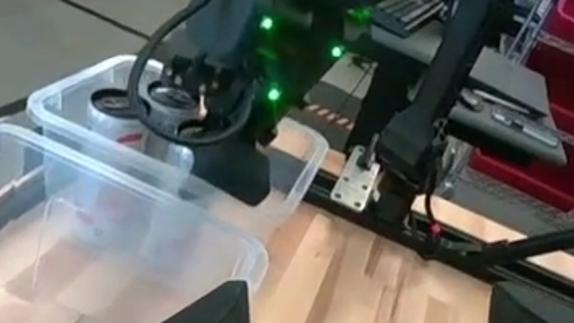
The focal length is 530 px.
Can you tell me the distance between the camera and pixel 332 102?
3.119 meters

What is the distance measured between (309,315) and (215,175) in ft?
0.739

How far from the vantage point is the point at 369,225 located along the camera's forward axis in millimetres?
740

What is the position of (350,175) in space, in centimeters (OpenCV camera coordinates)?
(10.0, 2.2, 81.9)

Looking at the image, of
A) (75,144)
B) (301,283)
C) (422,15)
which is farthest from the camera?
(422,15)

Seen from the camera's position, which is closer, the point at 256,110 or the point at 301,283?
the point at 256,110

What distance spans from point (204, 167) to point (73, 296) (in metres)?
0.197

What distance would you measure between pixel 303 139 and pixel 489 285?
1.157ft

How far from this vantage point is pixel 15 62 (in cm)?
266.9

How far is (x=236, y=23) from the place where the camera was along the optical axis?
0.359 meters

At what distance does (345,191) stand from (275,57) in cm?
41.3

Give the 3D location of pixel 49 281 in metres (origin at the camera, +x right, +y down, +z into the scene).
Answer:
(-0.225, 0.115, 0.503)

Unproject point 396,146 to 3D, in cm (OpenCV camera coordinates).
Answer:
(14.4, -1.9, 67.8)

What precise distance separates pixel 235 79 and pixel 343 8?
0.318 feet

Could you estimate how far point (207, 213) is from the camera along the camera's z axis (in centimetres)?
41.4

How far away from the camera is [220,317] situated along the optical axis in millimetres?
84

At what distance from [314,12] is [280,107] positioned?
3.25 inches

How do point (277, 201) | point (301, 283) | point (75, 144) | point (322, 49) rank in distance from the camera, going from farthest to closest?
point (301, 283) > point (277, 201) > point (75, 144) > point (322, 49)

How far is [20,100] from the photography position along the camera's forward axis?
239.0 centimetres

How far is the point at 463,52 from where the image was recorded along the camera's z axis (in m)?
0.595

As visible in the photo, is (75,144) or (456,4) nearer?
(75,144)

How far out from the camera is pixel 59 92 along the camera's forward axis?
505 millimetres

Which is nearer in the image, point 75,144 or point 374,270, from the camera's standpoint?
point 75,144
